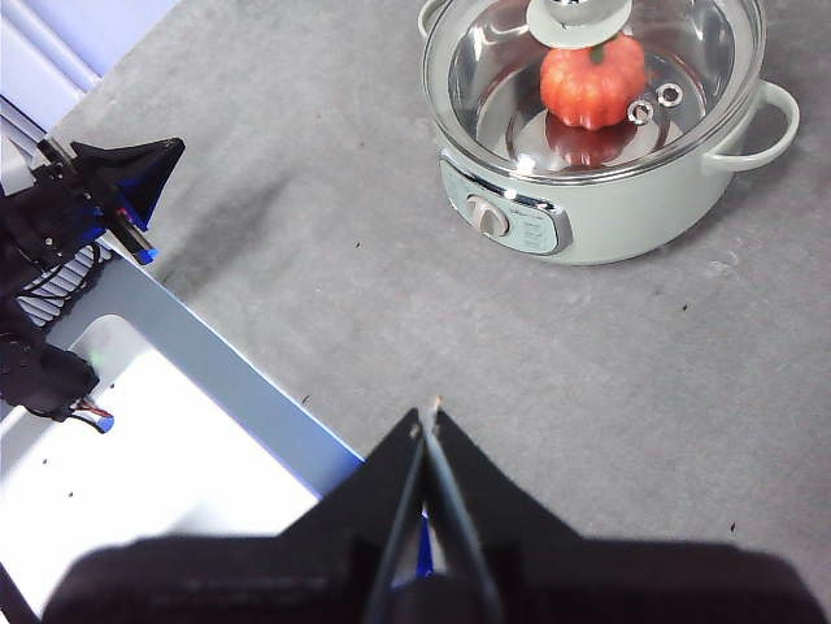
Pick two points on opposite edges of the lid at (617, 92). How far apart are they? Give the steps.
True size ≈ 22.9 cm
Edge pixels: (426, 92), (752, 92)
Size in the image = 752 - 426 = 326 px
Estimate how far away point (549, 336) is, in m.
0.494
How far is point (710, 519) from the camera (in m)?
0.410
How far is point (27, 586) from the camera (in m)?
0.524
